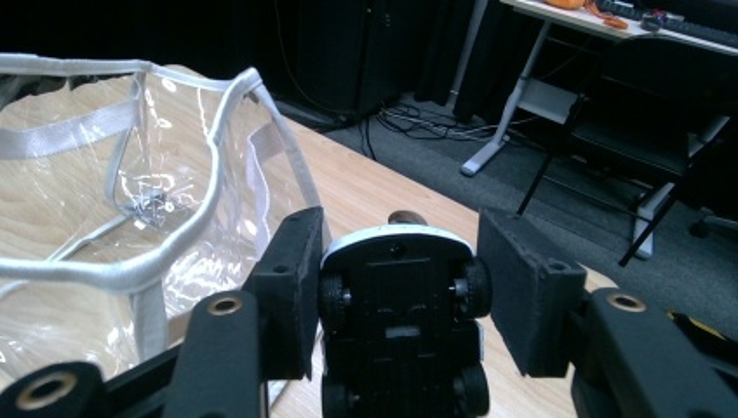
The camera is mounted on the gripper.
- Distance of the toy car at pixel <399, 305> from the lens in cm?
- about 9 cm
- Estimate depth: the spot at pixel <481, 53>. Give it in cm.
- about 182 cm
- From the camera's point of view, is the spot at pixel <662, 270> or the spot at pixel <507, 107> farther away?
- the spot at pixel <507, 107>
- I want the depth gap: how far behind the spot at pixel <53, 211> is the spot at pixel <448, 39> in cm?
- about 152 cm
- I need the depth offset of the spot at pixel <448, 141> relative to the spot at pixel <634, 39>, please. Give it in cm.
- about 81 cm
